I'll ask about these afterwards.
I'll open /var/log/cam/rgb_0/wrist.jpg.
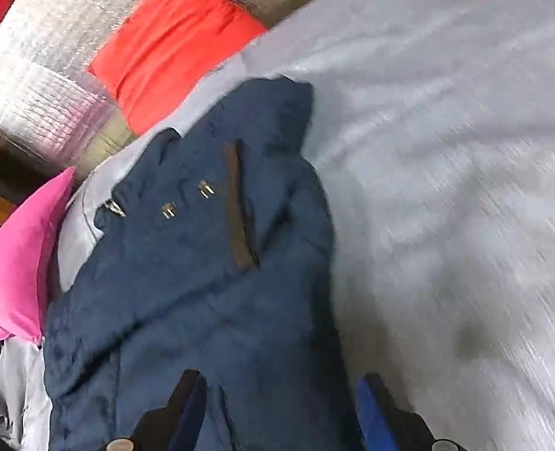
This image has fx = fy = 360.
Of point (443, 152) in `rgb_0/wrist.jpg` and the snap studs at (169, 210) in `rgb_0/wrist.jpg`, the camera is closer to point (443, 152) in `rgb_0/wrist.jpg`.
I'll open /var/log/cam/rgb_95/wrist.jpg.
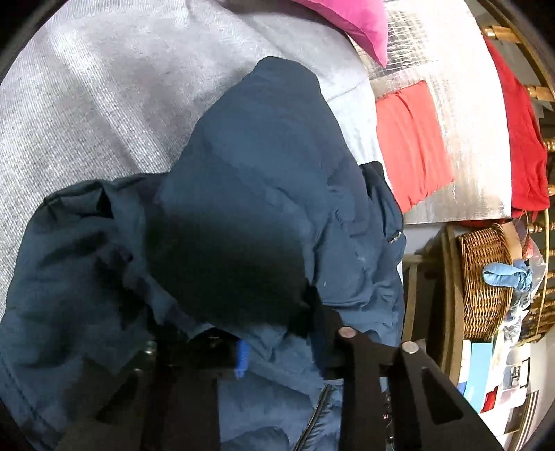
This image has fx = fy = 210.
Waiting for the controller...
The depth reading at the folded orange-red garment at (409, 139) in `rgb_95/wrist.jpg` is 499 mm.
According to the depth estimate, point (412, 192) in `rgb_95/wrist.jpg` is 581 mm from the camera.
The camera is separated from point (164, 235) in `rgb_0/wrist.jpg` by 300 mm.
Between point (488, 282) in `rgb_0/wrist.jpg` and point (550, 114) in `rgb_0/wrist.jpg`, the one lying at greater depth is point (550, 114) in `rgb_0/wrist.jpg`.
